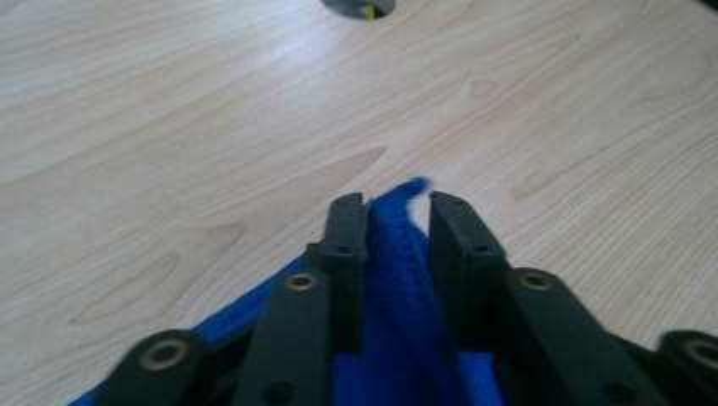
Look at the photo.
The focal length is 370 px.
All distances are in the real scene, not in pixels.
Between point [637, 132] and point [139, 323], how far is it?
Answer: roughly 25.5 centimetres
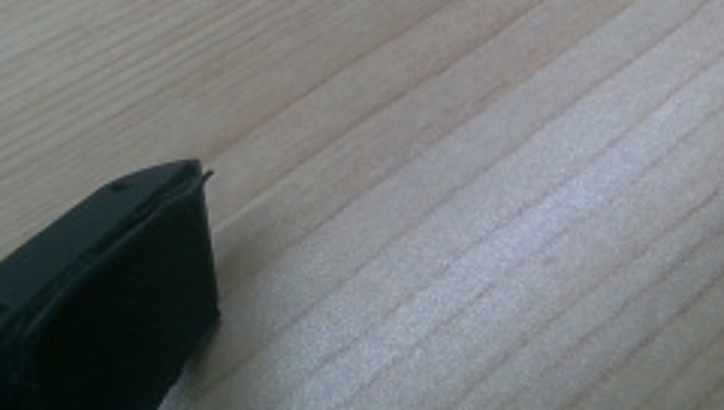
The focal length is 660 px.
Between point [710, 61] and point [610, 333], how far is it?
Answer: roughly 5.2 centimetres
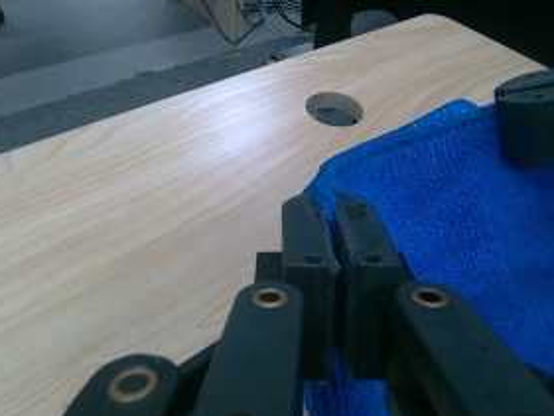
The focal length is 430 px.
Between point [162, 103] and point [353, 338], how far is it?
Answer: roughly 30.9 centimetres
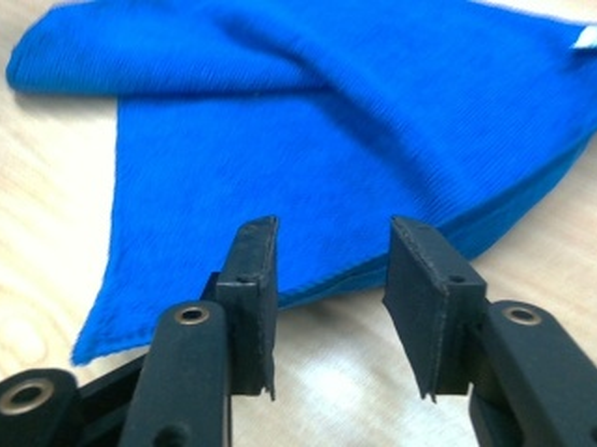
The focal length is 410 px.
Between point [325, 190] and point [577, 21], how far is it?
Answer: roughly 20.2 centimetres
